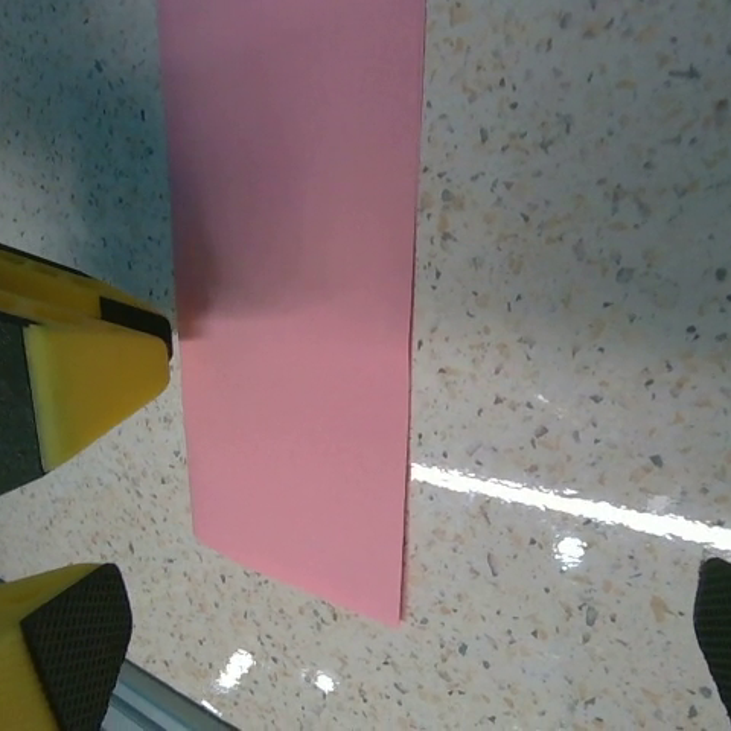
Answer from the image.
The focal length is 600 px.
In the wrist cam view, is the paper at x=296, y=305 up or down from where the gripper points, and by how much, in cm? Target offset 1.2 centimetres up.
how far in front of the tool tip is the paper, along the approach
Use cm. Roughly 9.9 centimetres ahead of the tips.
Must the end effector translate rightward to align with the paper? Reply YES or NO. NO.
